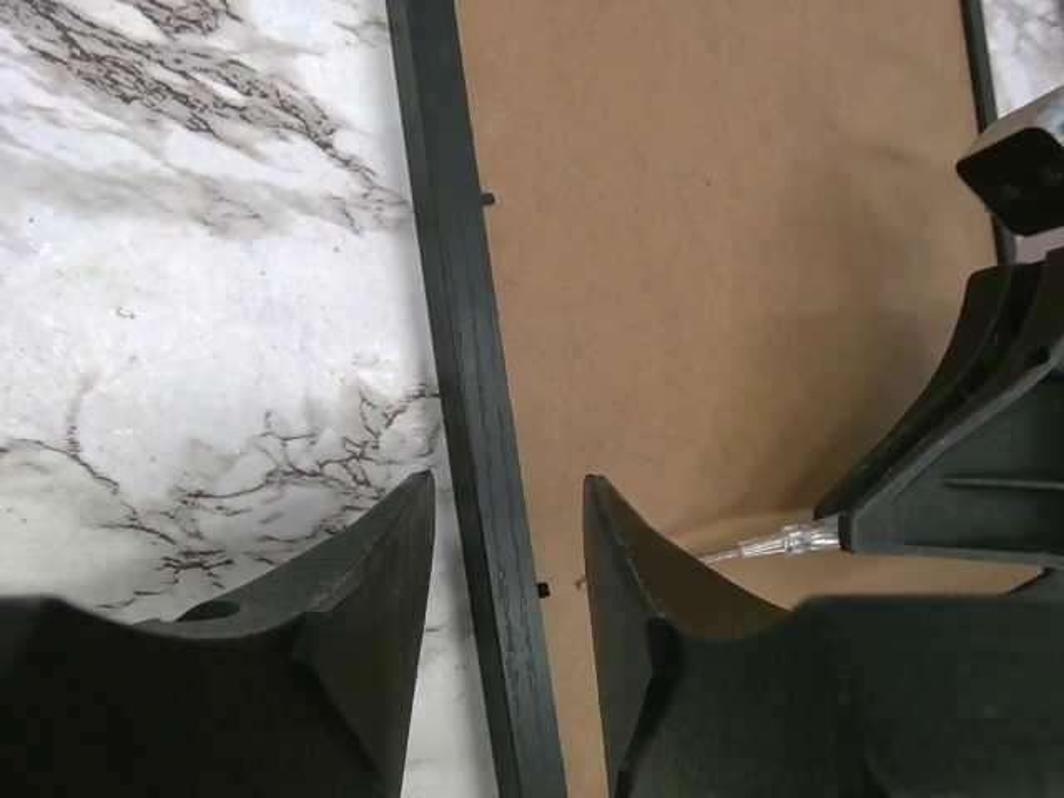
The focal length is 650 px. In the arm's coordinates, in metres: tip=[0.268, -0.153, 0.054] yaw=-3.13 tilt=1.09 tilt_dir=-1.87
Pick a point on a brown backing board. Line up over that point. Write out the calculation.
Brown backing board: pixel (737, 231)
Where the gripper would land: (445, 490)
Offset right in the picture ≈ 0.112 m
Offset up in the picture ≈ 0.096 m
Picture right, in the arm's axes = (cos(yaw), sin(yaw)) = (cos(-3.13), sin(-3.13)) = (-1.000, -0.012)
Picture up, in the arm's axes = (-sin(yaw), cos(yaw)) = (0.012, -1.000)
Move = offset right × picture right + offset up × picture up = 0.112 × (-1.000, -0.012) + 0.096 × (0.012, -1.000) = (-0.111, -0.097) m
New position = tip + move = (0.268, -0.153) + (-0.111, -0.097) = (0.157, -0.250) m
Length of the move = √((-0.111)² + (-0.097)²) = 0.147 m
Lined up before moving (within 0.02 m)? 0.147 ≥ 0.02, so no
